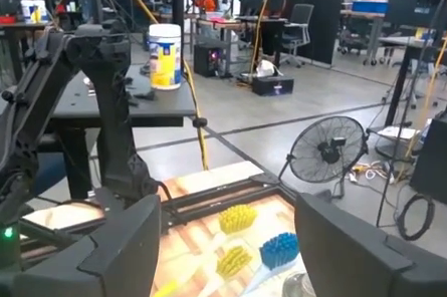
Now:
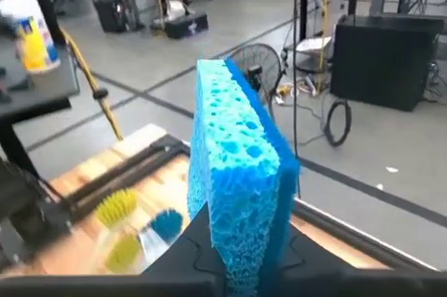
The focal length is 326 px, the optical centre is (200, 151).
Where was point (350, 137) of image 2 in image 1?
[426, 236]
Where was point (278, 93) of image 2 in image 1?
[353, 171]
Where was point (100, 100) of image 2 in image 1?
[199, 128]
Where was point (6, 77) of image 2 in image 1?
[132, 87]
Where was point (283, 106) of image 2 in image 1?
[355, 185]
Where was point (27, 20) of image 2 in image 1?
[169, 44]
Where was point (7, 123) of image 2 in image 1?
[129, 124]
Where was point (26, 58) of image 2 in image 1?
[155, 75]
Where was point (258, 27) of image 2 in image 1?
[342, 103]
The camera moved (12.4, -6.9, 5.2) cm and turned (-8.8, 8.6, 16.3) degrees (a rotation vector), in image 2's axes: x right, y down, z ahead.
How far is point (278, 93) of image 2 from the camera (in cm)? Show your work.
Match in image 1: (353, 171)
Lens distortion: small
Without the rotation = (353, 171) rotated by (8.8, -8.6, -16.3) degrees = (291, 86)
Parallax in x = 291 - 278 = 13 px
Pixels from centre = 291 - 200 = 91 px
Depth = (focal length * move right - pixels from centre * move ahead) / parallax = (326 * 12.4 - 91 * 5.2) / 13 = (4042.4 - 473.2) / 13 = 3569.2 / 13 = 274.6 cm
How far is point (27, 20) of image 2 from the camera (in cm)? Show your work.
Match in image 1: (169, 44)
Lens distortion: small
Without the rotation = (169, 44) rotated by (8.8, -8.6, -16.3) degrees = (76, 3)
Parallax in x = 76 - 27 = 49 px
Pixels from centre = 76 - 200 = -124 px
Depth = (focal length * move right - pixels from centre * move ahead) / parallax = (326 * 12.4 - (-124) * 5.2) / 49 = (4042.4 - (-644.8)) / 49 = 4687.2 / 49 = 95.7 cm
